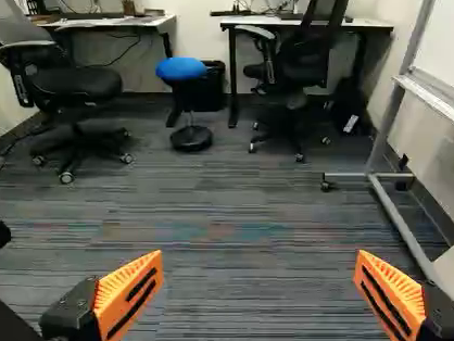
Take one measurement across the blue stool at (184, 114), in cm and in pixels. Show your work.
Real span: about 59.3 cm
Edges: (180, 58), (188, 151)
Apparent span = sqrt((188 - 180)^2 + (151 - 58)^2) = 93 px
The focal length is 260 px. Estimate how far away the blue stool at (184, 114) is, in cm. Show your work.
Distance = focal length * real span / apparent span = 260 * 59.3 / 93 = 165.8 cm
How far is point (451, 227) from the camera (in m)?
1.27
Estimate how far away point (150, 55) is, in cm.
238.0
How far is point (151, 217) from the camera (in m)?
1.40
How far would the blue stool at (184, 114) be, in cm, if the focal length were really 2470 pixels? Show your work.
Distance = focal length * real span / apparent span = 2470 * 59.3 / 93 = 1575.0 cm
